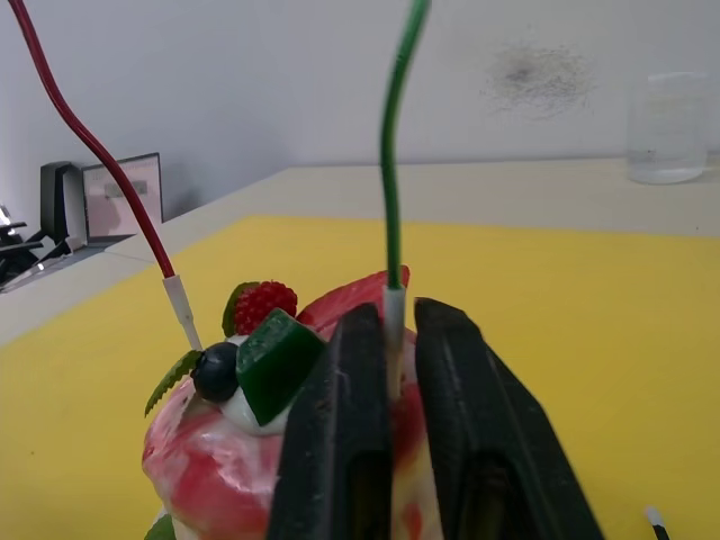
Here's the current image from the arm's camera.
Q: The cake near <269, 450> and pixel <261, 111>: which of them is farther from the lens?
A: pixel <261, 111>
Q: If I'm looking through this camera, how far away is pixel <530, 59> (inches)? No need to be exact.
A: 22
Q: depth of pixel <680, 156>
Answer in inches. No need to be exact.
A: 17
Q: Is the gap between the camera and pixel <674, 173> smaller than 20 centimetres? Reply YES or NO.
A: NO
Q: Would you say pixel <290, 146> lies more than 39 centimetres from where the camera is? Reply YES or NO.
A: YES
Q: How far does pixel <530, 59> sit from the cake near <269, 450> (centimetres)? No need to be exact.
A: 59
